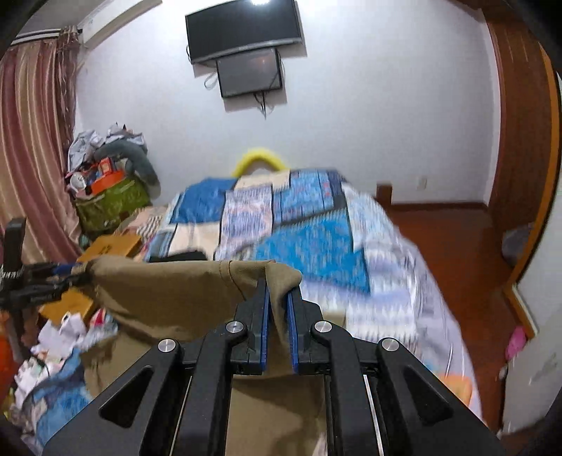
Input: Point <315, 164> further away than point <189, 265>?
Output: Yes.
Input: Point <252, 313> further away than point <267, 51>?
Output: No.
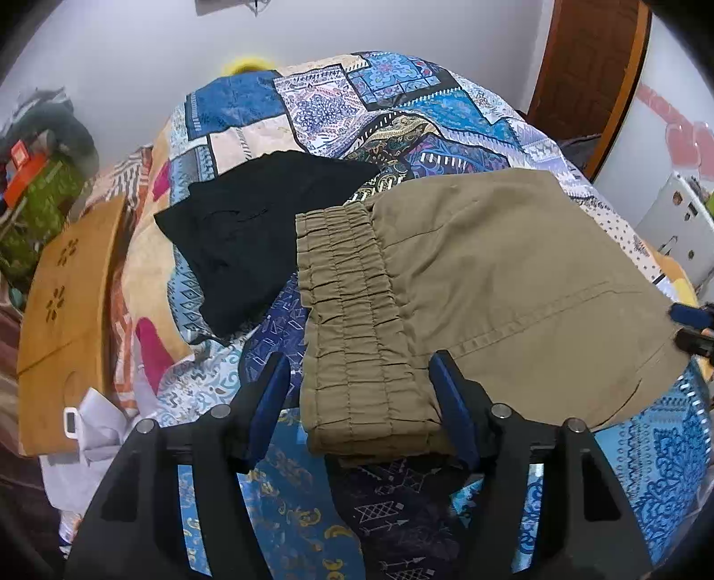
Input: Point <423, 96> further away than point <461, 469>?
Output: Yes.
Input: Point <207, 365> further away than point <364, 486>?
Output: Yes.
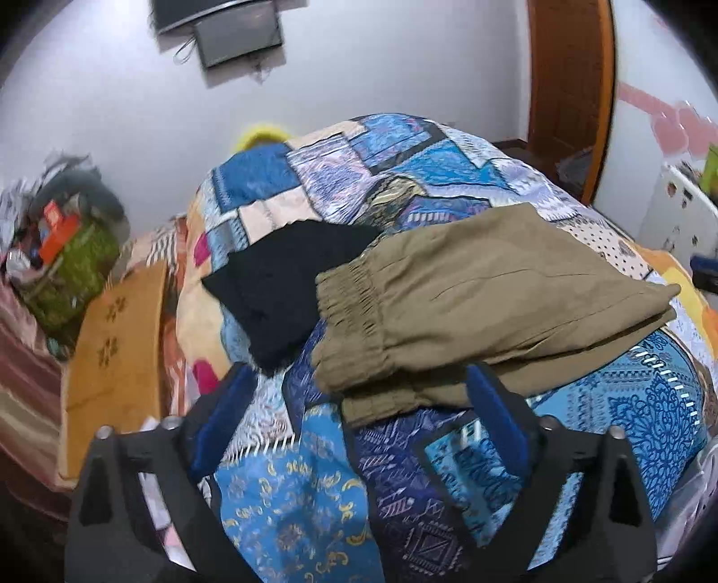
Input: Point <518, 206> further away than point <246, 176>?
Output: No.
